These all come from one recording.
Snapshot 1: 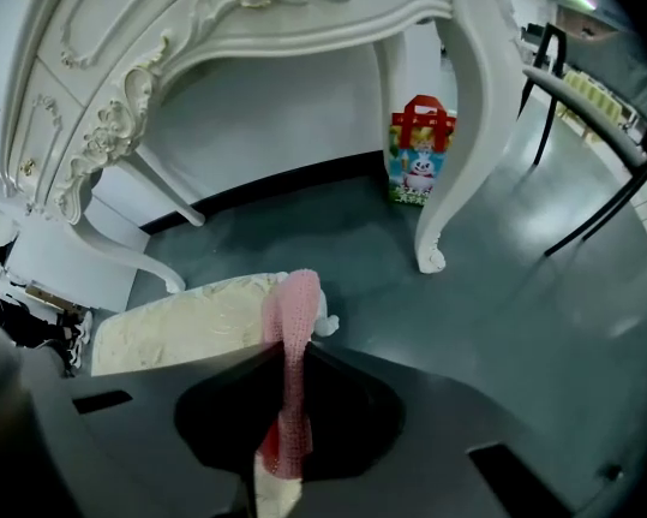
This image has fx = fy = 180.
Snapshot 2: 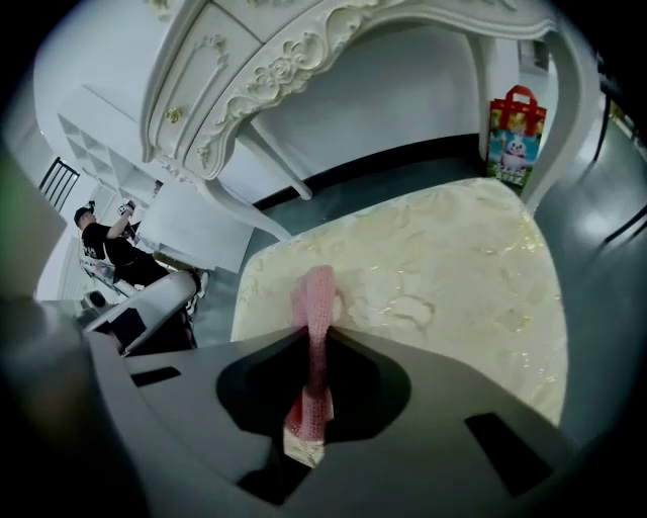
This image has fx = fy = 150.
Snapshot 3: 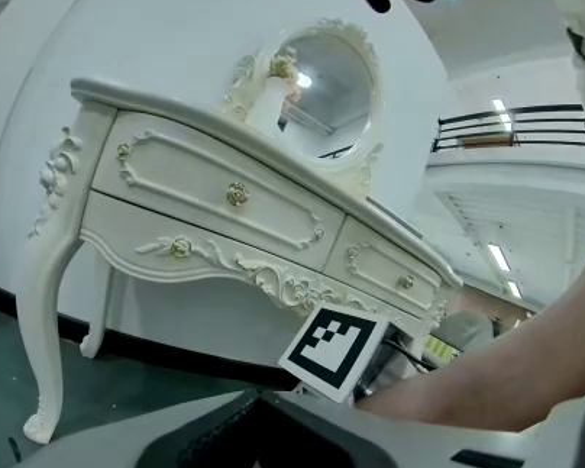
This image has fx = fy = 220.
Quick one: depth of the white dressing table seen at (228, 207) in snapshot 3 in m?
Somewhere near 0.304 meters.
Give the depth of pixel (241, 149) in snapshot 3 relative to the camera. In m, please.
0.300 meters or so.
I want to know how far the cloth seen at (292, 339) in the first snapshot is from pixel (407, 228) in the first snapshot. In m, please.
Close to 0.580 meters.
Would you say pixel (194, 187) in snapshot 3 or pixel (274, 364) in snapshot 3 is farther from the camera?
The farther one is pixel (274, 364) in snapshot 3.
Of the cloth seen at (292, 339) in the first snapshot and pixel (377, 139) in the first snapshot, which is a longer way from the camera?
Pixel (377, 139) in the first snapshot is the more distant one.
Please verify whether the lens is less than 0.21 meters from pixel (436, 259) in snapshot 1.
no
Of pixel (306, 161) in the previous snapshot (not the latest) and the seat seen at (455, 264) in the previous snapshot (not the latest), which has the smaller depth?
The seat seen at (455, 264) in the previous snapshot (not the latest).
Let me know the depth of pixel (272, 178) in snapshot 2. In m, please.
It's roughly 0.900 meters from the lens.
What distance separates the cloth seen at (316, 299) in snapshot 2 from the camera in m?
Approximately 0.101 meters.
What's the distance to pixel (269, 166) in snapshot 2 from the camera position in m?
Approximately 0.696 meters.
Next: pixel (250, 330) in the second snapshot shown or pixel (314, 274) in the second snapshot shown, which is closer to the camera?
That would be pixel (314, 274) in the second snapshot shown.
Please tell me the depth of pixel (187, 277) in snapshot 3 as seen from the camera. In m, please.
Pixel (187, 277) in snapshot 3 sits about 0.290 meters away.
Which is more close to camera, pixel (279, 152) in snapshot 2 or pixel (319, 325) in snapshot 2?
Pixel (319, 325) in snapshot 2, by the look of it.
